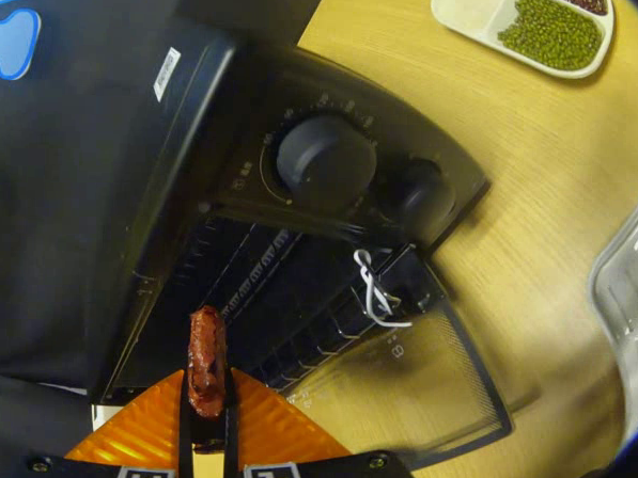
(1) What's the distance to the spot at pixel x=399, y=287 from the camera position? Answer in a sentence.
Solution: Its depth is about 21 cm.
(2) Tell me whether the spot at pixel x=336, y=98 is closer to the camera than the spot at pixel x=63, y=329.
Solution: yes
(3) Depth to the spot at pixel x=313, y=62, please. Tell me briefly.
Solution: Depth: 10 cm.
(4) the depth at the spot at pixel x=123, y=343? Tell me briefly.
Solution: Approximately 17 cm.
